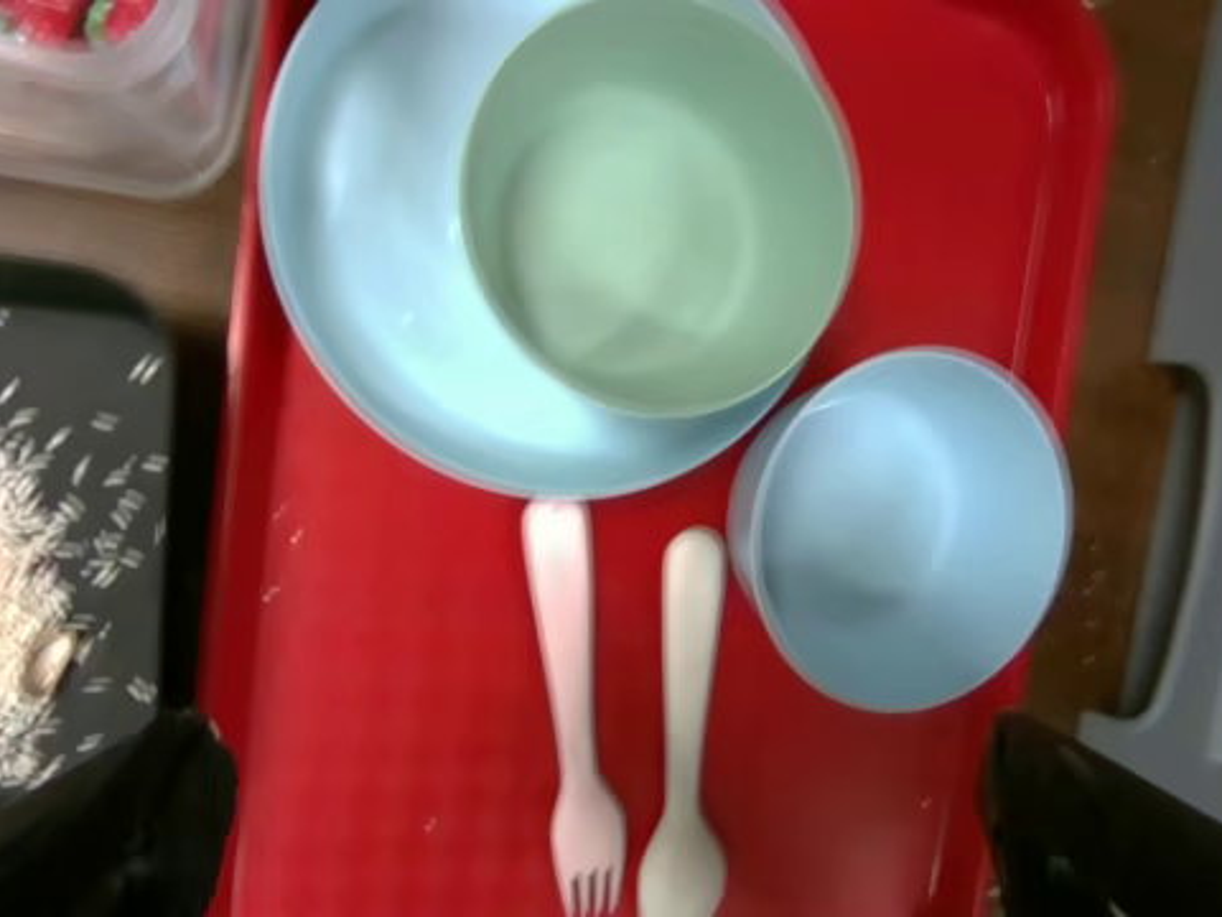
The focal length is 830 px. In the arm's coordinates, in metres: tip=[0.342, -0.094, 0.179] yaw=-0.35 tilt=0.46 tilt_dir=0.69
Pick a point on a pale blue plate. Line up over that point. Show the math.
Pale blue plate: pixel (421, 360)
Where the gripper would land: (466, 526)
Offset right in the picture ≈ -0.015 m
Offset up in the picture ≈ 0.055 m
Picture right, in the arm's axes = (cos(yaw), sin(yaw)) = (cos(-0.35), sin(-0.35)) = (0.939, -0.343)
Picture up, in the arm's axes = (-sin(yaw), cos(yaw)) = (0.343, 0.939)
Move = offset right * picture right + offset up * picture up = -0.015 * (0.939, -0.343) + 0.055 * (0.343, 0.939) = (0.005, 0.057) m
Target = tip + move = (0.342, -0.094) + (0.005, 0.057) = (0.347, -0.037) m
Length of the move = sqrt(0.005^2 + 0.057^2) = 0.057 m
Lined up to begin with (within 0.02 m)? 0.057 >= 0.02, so no
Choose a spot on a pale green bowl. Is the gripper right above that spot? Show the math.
Pale green bowl: pixel (660, 189)
Where the gripper would land: (466, 526)
Offset right in the picture ≈ 0.065 m
Offset up in the picture ≈ 0.115 m
Picture right, in the arm's axes = (cos(yaw), sin(yaw)) = (cos(-0.35), sin(-0.35)) = (0.939, -0.343)
Picture up, in the arm's axes = (-sin(yaw), cos(yaw)) = (0.343, 0.939)
Move = offset right * picture right + offset up * picture up = 0.065 * (0.939, -0.343) + 0.115 * (0.343, 0.939) = (0.100, 0.086) m
Target = tip + move = (0.342, -0.094) + (0.100, 0.086) = (0.442, -0.008) m
Length of the move = sqrt(0.100^2 + 0.086^2) = 0.132 m
Lined up (within 0.02 m)? 0.132 >= 0.02, so no
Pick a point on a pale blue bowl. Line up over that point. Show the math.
Pale blue bowl: pixel (902, 482)
Where the gripper would land: (466, 526)
Offset right in the picture ≈ 0.163 m
Offset up in the picture ≈ 0.014 m
Picture right, in the arm's axes = (cos(yaw), sin(yaw)) = (cos(-0.35), sin(-0.35)) = (0.939, -0.343)
Picture up, in the arm's axes = (-sin(yaw), cos(yaw)) = (0.343, 0.939)
Move = offset right * picture right + offset up * picture up = 0.163 * (0.939, -0.343) + 0.014 * (0.343, 0.939) = (0.158, -0.043) m
Target = tip + move = (0.342, -0.094) + (0.158, -0.043) = (0.500, -0.137) m
Length of the move = sqrt(0.158^2 + (-0.043)^2) = 0.164 m
Lined up to begin with (within 0.02 m)? 0.164 >= 0.02, so no
